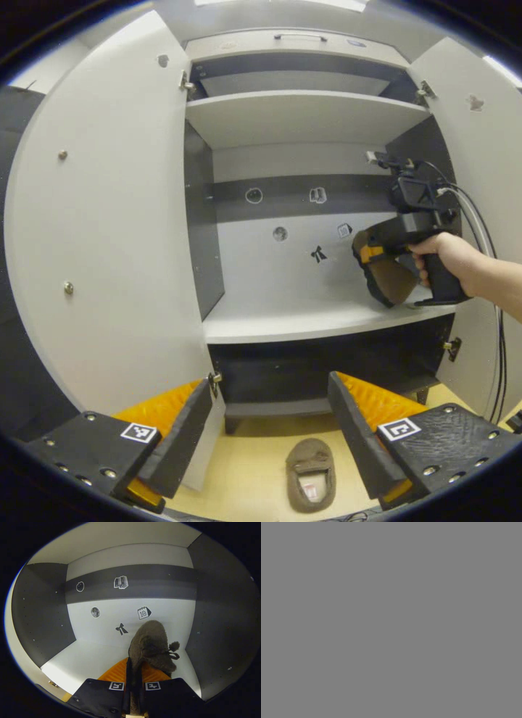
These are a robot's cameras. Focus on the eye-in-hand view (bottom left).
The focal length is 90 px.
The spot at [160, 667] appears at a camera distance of 10 centimeters.
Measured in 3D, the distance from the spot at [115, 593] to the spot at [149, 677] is 25 centimeters.
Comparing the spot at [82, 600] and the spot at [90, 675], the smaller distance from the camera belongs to the spot at [90, 675].
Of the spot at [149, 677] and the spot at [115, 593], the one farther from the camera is the spot at [115, 593].
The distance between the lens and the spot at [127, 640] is 30 centimeters.
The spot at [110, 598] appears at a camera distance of 26 centimeters.
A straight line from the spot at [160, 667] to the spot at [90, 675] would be 19 centimeters long.
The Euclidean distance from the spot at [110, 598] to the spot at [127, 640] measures 17 centimeters.
